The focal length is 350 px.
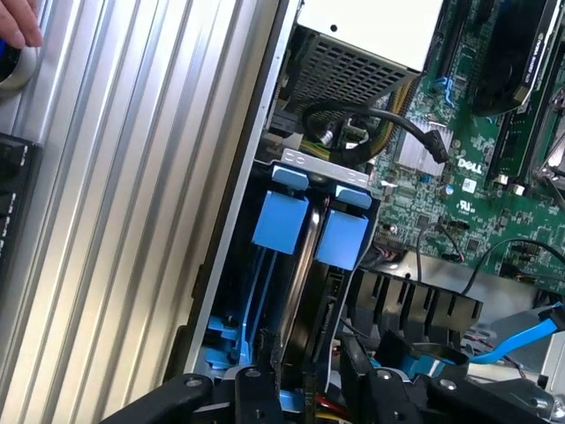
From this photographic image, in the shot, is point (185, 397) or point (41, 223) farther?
point (41, 223)

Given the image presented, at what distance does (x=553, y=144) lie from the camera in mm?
338

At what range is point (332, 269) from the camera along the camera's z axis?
0.578 feet

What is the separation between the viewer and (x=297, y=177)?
15.8 cm

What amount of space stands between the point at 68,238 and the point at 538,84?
0.395 m

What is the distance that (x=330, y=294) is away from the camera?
6.96 inches

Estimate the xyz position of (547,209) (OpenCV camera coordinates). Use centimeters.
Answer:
(26.8, -0.6, 34.6)

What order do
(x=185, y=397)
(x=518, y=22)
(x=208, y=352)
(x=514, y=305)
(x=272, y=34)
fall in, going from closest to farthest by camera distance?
(x=185, y=397), (x=272, y=34), (x=208, y=352), (x=518, y=22), (x=514, y=305)

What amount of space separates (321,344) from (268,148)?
0.105 meters

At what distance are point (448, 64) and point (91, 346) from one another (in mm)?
408

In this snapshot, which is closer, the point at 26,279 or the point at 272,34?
the point at 272,34

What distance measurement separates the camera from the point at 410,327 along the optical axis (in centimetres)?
24.7

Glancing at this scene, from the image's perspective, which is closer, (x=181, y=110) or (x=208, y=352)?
(x=208, y=352)

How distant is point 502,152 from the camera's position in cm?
32.3

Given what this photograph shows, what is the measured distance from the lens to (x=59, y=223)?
295 mm

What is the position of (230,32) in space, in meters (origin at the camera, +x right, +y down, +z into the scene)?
(-0.046, -0.165, 0.309)

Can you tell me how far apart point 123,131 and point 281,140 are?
0.179 metres

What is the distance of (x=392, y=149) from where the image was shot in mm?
315

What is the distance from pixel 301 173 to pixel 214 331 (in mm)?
103

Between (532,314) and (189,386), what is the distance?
294mm

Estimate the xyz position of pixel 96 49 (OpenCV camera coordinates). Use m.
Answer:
(-0.157, -0.142, 0.291)

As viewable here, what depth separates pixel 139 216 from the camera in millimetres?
306

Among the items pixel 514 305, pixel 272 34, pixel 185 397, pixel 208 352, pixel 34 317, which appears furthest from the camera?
pixel 514 305
